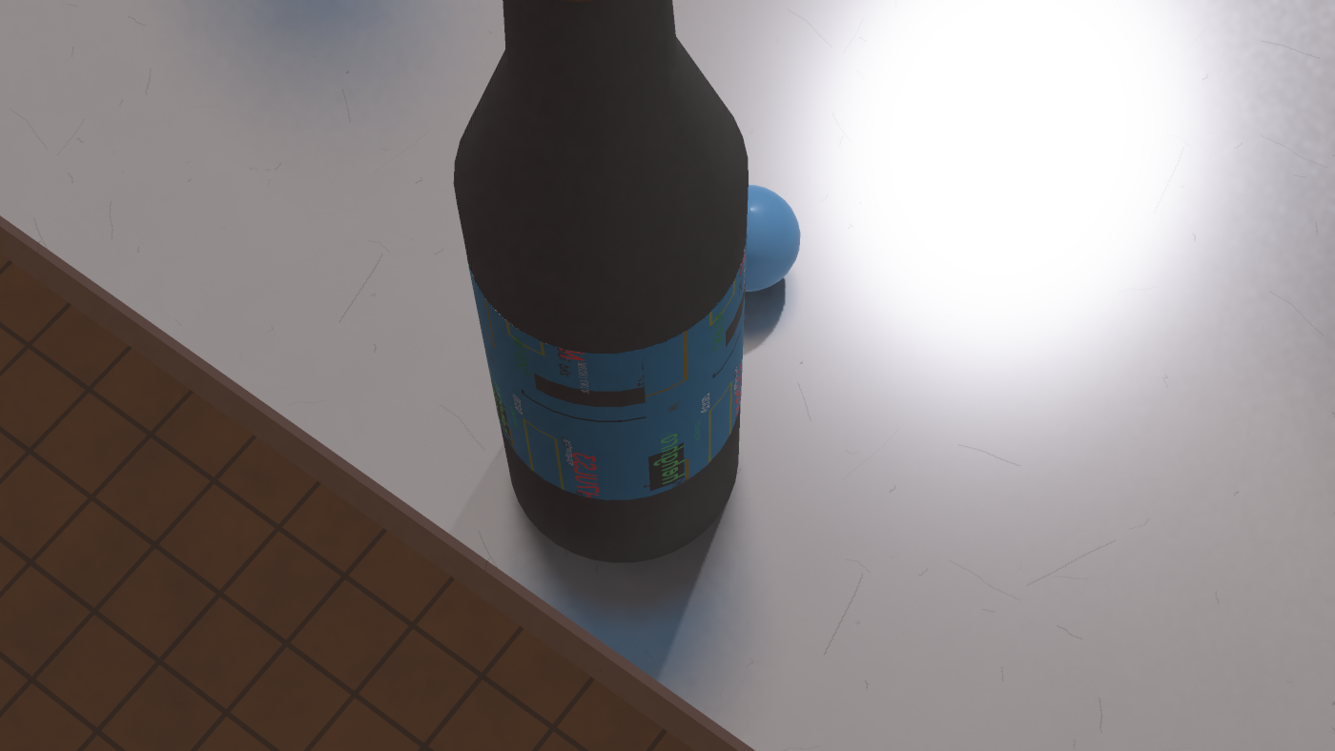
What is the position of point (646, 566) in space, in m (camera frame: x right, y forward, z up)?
(-0.005, 0.540, -0.049)

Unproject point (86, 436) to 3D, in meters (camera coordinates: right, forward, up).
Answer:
(-0.401, 1.463, -0.042)

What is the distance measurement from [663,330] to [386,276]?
0.165 metres

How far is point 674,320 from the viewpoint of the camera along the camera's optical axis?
43.3 centimetres

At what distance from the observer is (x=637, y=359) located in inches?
17.40

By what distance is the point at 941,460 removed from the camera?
1.812 ft

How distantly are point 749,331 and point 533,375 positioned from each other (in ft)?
0.409

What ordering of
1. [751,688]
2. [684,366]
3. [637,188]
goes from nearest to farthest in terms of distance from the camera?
[637,188] < [684,366] < [751,688]

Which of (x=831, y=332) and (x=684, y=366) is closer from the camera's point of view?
(x=684, y=366)

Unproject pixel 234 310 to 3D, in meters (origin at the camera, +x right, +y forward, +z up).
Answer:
(-0.118, 0.576, 0.018)

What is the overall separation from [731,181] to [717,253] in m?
0.015

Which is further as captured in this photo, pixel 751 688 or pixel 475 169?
pixel 751 688

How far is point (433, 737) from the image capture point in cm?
136.2

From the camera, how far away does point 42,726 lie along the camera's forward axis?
4.491 ft

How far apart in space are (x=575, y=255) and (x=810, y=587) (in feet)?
0.516

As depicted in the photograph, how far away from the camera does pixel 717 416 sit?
0.492 meters

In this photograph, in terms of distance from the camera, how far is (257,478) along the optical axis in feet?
4.745

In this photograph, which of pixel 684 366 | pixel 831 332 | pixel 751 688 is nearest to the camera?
pixel 684 366

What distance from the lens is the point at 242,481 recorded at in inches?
56.91

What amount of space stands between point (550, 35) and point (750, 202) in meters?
0.193

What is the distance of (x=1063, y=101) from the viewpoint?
1.977 feet

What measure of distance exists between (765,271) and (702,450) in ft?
0.248
